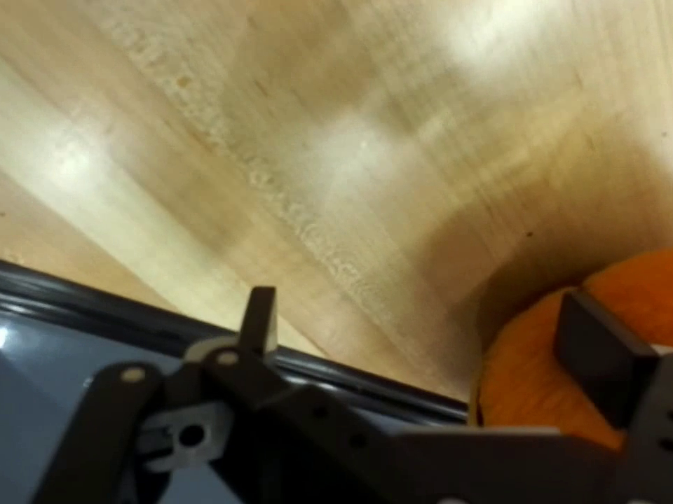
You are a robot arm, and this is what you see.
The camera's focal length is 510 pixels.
From the lens, the spot at 413,310 is about 0.204 m away.
Measured from the camera, the spot at 15,400 sits behind the spot at 225,197 by 0.031 m.
In this image, the depth of the spot at 211,50 is roughly 0.136 m.
Measured from the camera, the spot at 390,453 is 0.079 m away.
The camera sees the spot at 567,146 at a depth of 0.169 m.
The spot at 225,197 and the spot at 211,50 are 0.045 m apart.
Relative to the camera, the spot at 339,216 sits at a depth of 0.173 m.
The direct distance between the spot at 339,216 and the spot at 390,453 works out to 0.103 m.
